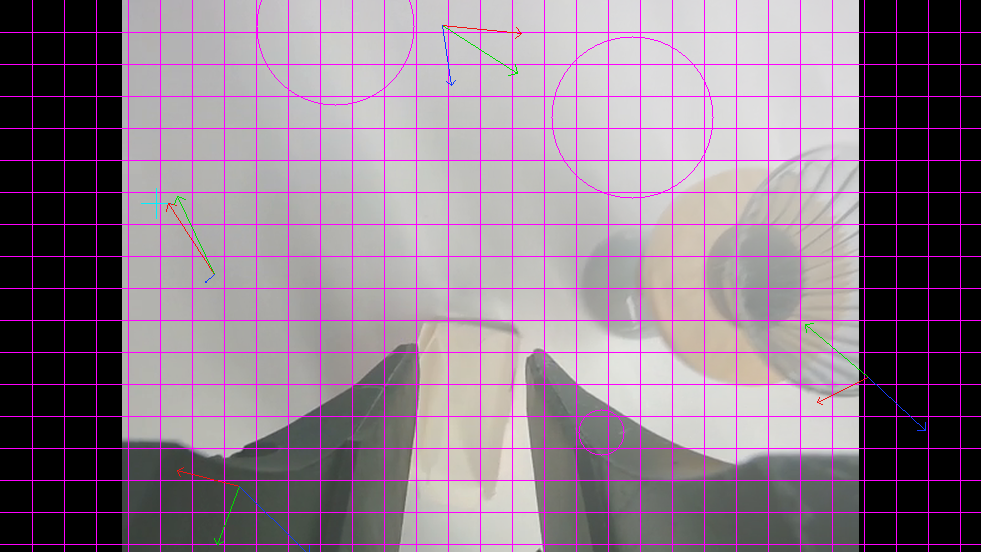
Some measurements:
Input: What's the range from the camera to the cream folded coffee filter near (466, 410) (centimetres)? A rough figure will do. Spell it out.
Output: twenty-seven centimetres
